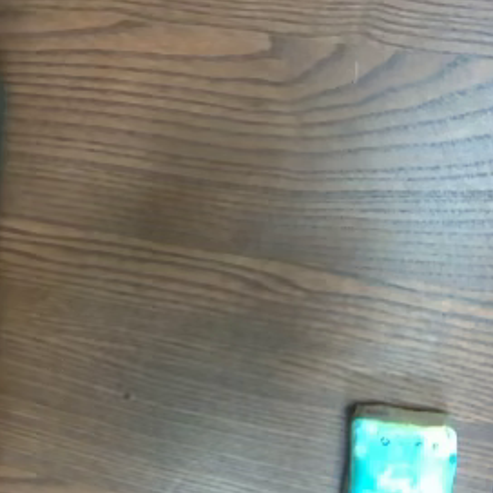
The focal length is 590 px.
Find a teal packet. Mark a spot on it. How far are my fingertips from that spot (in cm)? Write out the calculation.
Where the fingertips would meet: pixel (206, 474), depth ≈ 9.5 cm
Teal packet: pixel (401, 466), depth ≈ 30.5 cm
Forward = object depth - fingertip depth = 30.5 - 9.5 = 21.0 cm
Right of the fingertips ≈ 9.9 cm
Down from the fingertips ≈ 7.1 cm
Distance = sqrt(forward^2 + right^2 + down^2) = sqrt(21.0^2 + 9.9^2 + 7.1^2) = 24.3 cm
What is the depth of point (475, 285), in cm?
31.5
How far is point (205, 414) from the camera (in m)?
0.351
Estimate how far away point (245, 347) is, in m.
0.342
